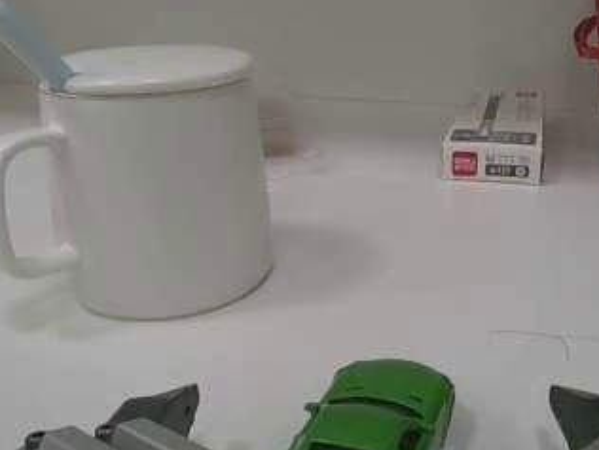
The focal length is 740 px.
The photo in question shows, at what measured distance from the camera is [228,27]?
2.170 ft

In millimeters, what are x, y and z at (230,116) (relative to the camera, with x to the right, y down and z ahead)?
(-26, -42, 290)

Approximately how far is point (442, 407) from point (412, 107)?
1.410 feet

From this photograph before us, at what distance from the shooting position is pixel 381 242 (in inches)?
14.34

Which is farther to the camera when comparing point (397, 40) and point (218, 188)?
point (397, 40)

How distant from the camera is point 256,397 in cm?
25.0

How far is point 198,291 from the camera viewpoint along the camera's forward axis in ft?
0.984

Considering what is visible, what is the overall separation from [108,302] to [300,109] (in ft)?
1.135

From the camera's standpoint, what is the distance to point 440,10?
1.922 feet

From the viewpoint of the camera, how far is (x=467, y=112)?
49.5cm

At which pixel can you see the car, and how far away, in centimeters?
[380, 411], 19.7 centimeters

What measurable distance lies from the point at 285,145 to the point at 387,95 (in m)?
0.169

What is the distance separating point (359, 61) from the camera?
62.7 centimetres

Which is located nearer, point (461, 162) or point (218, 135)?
point (218, 135)

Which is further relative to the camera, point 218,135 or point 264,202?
point 264,202

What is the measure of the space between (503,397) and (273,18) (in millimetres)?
473

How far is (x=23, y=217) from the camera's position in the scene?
0.420 meters

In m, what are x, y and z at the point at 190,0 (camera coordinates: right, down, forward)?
(-0.096, -0.199, 0.666)
